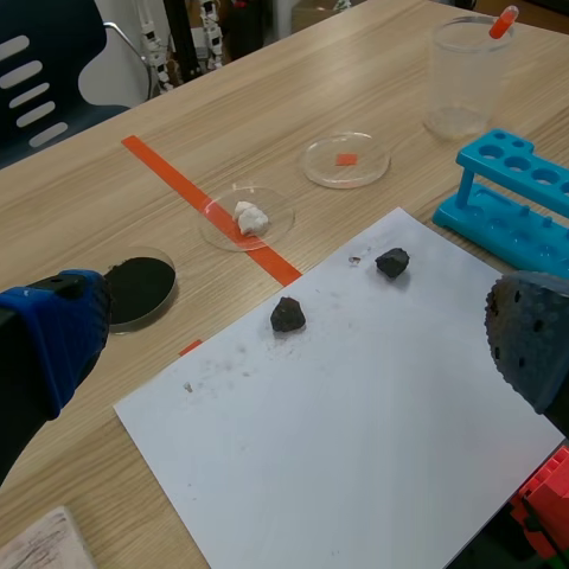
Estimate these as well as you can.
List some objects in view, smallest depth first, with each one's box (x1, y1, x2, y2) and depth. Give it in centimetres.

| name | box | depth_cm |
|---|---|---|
| white paper sheet | [116, 210, 562, 569] | 30.9 |
| black rock | [270, 298, 306, 332] | 35.1 |
| black rock | [376, 248, 409, 279] | 37.1 |
| clear petri dish | [104, 247, 178, 334] | 40.4 |
| white rock | [237, 206, 269, 236] | 42.8 |
| clear plastic cup | [424, 15, 514, 139] | 44.2 |
| clear petri dish | [198, 181, 295, 251] | 45.0 |
| clear petri dish | [301, 133, 390, 188] | 49.0 |

